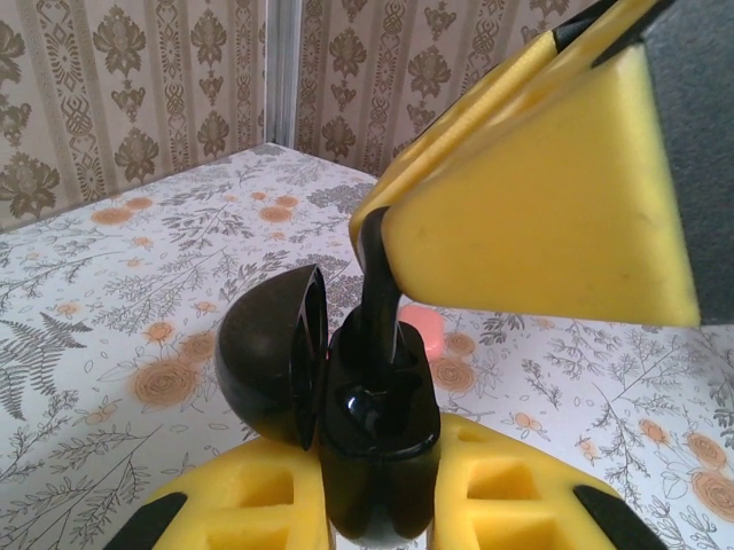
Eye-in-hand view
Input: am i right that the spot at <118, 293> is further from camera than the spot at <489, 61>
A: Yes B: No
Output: B: No
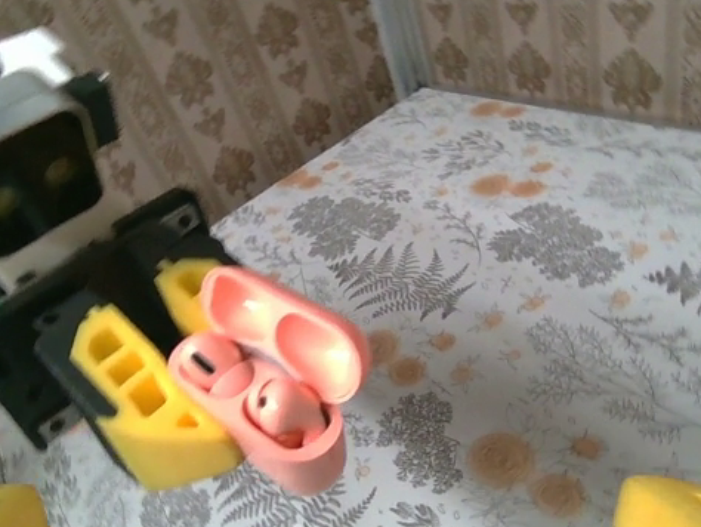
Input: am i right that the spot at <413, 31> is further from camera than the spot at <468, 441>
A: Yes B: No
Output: A: Yes
